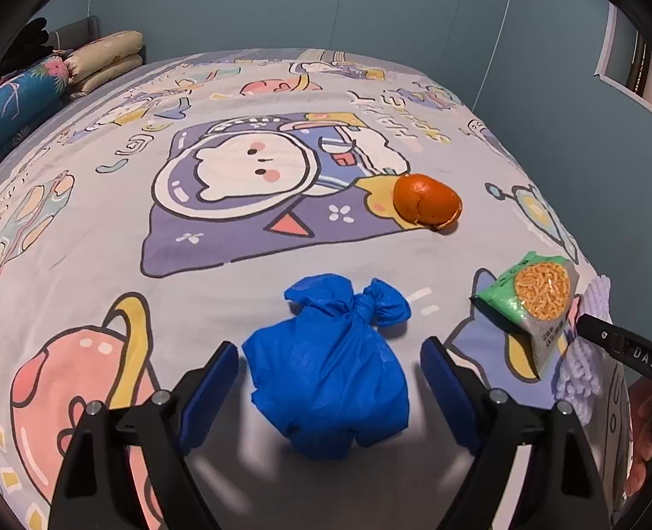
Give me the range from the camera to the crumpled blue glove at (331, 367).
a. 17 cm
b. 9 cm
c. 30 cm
b

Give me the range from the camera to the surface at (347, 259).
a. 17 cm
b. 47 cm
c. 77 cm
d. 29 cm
a

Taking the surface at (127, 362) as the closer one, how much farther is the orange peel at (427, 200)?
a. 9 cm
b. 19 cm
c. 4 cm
a

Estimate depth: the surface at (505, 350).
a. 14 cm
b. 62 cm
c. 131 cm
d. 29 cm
a

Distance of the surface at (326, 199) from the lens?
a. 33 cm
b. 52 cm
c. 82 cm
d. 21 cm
d

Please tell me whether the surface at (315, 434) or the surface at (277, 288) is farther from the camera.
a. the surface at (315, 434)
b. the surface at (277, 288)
b

